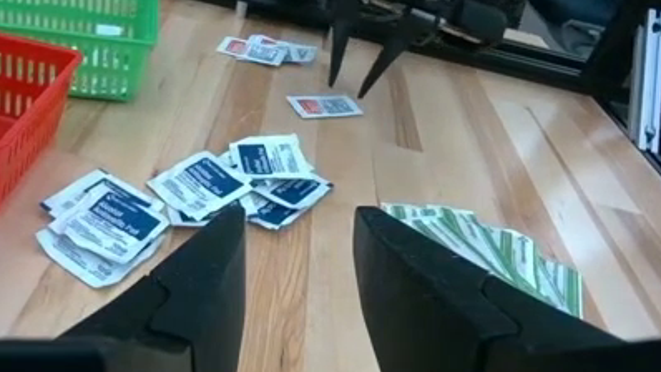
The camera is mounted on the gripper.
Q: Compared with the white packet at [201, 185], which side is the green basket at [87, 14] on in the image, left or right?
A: left
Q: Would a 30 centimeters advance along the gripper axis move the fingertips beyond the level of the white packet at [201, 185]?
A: yes
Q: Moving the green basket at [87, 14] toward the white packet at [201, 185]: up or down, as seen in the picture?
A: down
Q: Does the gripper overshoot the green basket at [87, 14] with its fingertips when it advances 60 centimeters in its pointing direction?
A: yes
